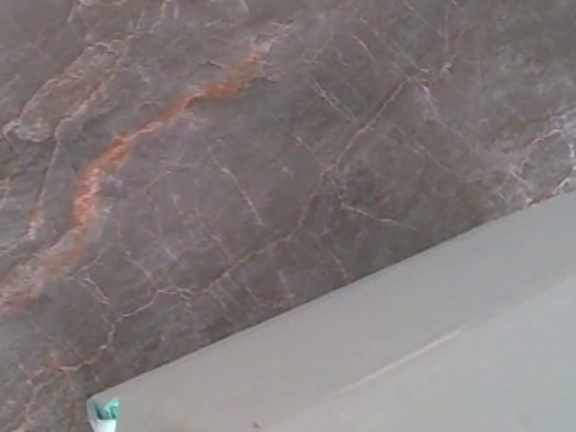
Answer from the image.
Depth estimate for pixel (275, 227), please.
Its depth is about 0.225 metres.
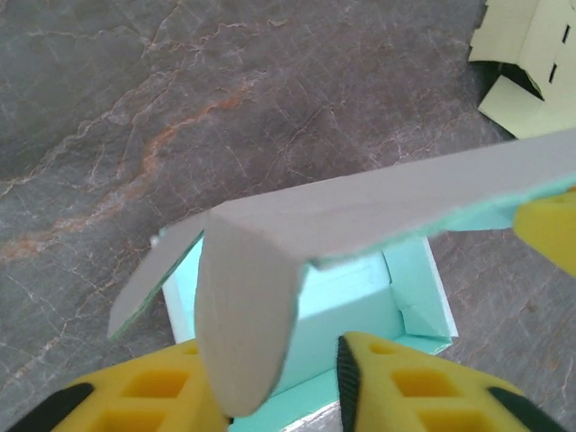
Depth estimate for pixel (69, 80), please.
Its depth is about 0.185 metres.
